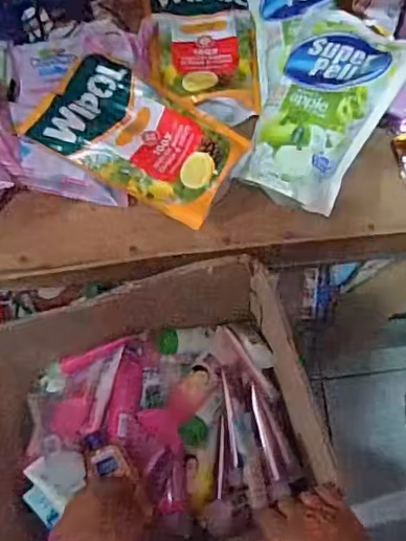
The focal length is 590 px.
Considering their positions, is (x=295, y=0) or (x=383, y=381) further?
(x=383, y=381)

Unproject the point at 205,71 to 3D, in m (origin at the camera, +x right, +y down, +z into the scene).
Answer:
(0.004, -0.229, 0.671)

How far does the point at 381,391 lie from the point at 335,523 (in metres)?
0.86

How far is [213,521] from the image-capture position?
2.570ft

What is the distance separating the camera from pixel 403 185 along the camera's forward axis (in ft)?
2.15

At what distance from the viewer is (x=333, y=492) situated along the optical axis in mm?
559

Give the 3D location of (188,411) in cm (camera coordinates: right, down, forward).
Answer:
(-1.7, 18.9, 80.1)

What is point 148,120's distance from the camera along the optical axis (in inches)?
25.84

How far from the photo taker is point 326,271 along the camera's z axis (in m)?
1.07

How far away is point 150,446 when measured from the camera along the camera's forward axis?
763mm

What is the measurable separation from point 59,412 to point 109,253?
0.736 feet

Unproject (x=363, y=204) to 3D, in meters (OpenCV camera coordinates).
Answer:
(0.184, -0.076, 0.656)

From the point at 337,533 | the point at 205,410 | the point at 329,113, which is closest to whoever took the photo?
the point at 337,533

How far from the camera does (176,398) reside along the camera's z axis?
0.81 m

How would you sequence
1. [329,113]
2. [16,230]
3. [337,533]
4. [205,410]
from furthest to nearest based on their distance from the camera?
[205,410]
[16,230]
[329,113]
[337,533]

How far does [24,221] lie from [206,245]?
0.686ft

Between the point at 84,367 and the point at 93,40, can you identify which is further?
the point at 84,367

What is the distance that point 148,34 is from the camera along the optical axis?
2.398ft

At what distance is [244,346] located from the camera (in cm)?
84.0

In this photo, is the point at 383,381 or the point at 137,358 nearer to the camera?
the point at 137,358

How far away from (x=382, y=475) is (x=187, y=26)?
3.480 ft

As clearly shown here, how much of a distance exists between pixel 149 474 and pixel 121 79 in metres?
0.47

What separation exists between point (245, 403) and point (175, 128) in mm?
383
